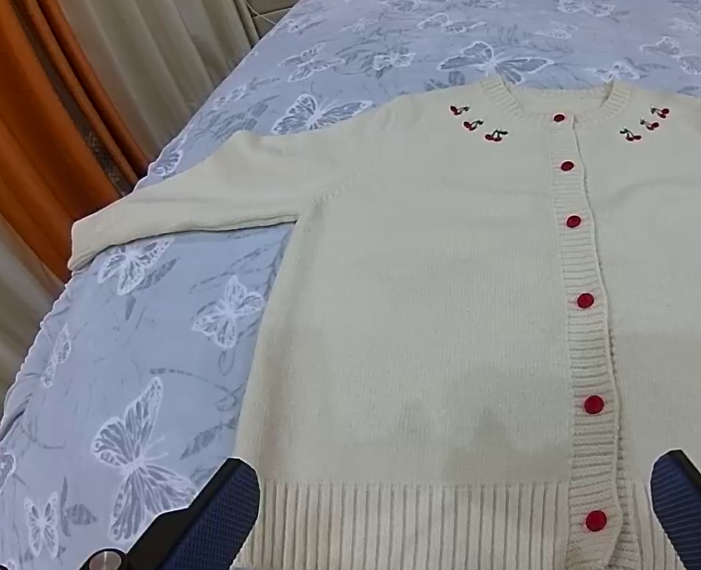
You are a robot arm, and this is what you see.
The 3D distance between point (510, 301) and the bed seen at (139, 372) comes to 339 mm.
The vector from point (581, 387) to the cream knitted cardigan seen at (454, 309) has a length of 118 mm.
The bed seen at (139, 372) sits 427 mm from the camera.
Along the camera's viewing axis, point (510, 301) is 358 mm out.
The z-distance from the camera to the cream knitted cardigan seen at (454, 309) is 370 mm.
In the comparison between point (680, 203) and point (592, 146), the closer to the camera is point (680, 203).
